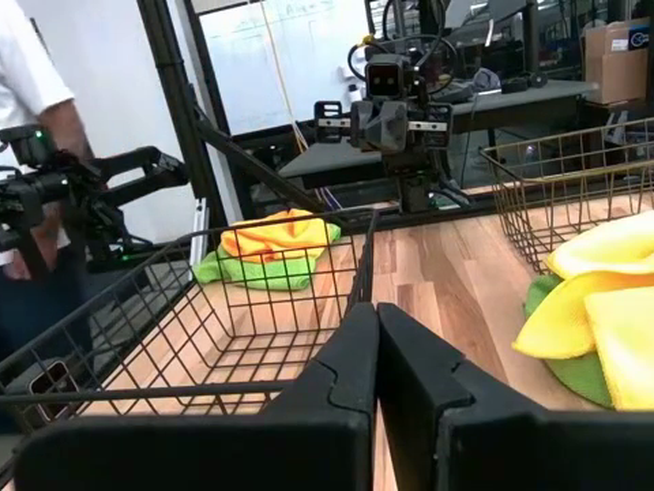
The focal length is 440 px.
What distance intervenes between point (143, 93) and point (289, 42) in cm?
112.9

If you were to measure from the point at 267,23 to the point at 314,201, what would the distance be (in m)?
2.929

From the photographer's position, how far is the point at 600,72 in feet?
6.665

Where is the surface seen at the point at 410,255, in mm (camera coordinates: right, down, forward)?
(121, 15, 640)

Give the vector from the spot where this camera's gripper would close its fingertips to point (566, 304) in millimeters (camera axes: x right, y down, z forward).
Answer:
(177, 28, 237)

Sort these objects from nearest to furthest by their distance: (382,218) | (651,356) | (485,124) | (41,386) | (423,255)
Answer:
(651,356) < (41,386) < (423,255) < (382,218) < (485,124)

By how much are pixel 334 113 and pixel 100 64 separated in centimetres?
272.2

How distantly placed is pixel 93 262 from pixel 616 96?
2.263m

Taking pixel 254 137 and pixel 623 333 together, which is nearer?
pixel 623 333

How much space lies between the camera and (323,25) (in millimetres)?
3232

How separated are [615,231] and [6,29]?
1043 millimetres

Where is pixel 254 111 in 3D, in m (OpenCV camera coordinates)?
(-0.563, -1.040, 3.455)

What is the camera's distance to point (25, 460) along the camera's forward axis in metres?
0.037

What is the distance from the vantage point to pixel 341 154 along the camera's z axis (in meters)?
1.251

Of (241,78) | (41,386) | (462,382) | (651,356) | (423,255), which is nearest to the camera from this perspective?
(462,382)

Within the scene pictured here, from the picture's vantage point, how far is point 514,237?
61.4 centimetres

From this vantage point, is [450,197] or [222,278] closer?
[222,278]

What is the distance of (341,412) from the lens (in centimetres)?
5.8

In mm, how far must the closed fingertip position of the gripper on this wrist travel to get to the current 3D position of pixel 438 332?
353

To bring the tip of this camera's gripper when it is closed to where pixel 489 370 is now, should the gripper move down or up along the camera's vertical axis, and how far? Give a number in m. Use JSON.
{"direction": "down", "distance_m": 0.085}

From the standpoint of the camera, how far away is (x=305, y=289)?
593mm

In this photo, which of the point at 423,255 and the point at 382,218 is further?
the point at 382,218

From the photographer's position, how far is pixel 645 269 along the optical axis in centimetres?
33.0

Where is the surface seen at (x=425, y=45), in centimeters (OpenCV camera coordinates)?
(14.2, -28.6, 63.3)

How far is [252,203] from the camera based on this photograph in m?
3.842

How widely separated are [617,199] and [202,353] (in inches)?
24.69

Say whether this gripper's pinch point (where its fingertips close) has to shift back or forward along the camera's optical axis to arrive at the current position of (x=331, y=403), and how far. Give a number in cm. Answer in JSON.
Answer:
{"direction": "back", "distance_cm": 4.8}
